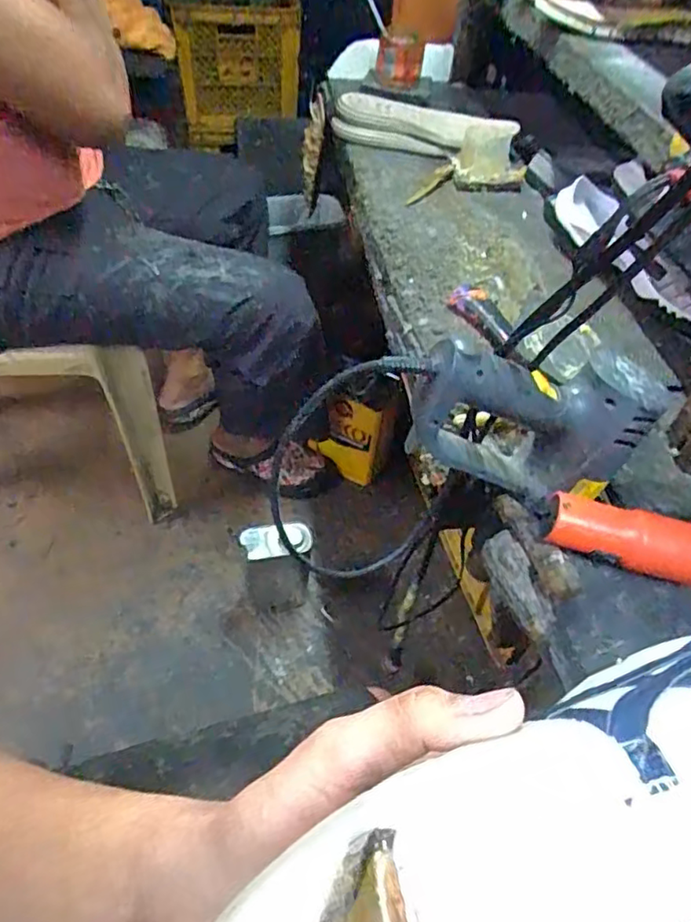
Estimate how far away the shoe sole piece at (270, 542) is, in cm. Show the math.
Edges: (240, 546), (312, 535)
Physical size across the view ≈ 11.6 cm
Apparent size = √((312 − 240)² + (546 − 535)²) = 73 px
Focal length ≈ 600 px
Depth = focal length × physical size ÷ apparent size = 600 × 11.6 ÷ 73 = 95.3 cm
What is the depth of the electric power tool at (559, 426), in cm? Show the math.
Edges: (413, 391), (667, 409)
Physical size across the view ≈ 19.8 cm
Apparent size = √((667 − 413)² + (409 − 391)²) = 255 px
Depth = focal length × physical size ÷ apparent size = 600 × 19.8 ÷ 255 = 46.6 cm
